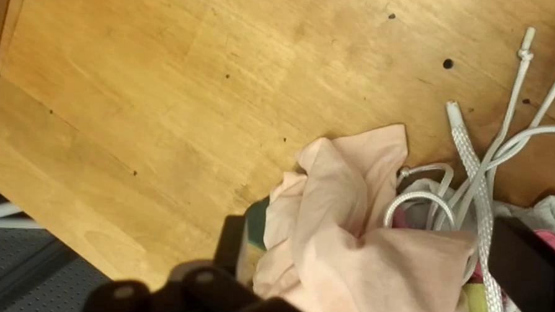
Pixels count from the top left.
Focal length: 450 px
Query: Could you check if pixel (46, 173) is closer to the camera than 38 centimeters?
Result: No.
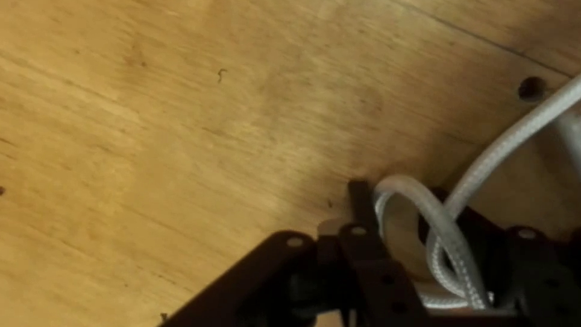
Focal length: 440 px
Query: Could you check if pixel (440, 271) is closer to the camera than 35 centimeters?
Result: Yes.
